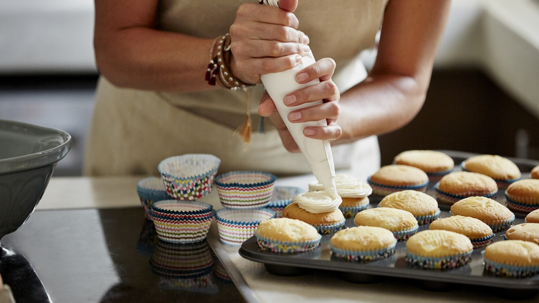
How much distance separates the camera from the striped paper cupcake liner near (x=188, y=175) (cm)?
115 cm
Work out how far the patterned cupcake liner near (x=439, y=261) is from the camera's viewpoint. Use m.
0.94 m
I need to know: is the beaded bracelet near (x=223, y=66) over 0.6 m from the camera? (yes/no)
yes
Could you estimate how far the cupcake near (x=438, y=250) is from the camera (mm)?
934 mm
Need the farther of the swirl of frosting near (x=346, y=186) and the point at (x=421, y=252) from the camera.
the swirl of frosting near (x=346, y=186)
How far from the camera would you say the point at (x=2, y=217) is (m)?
0.99 m
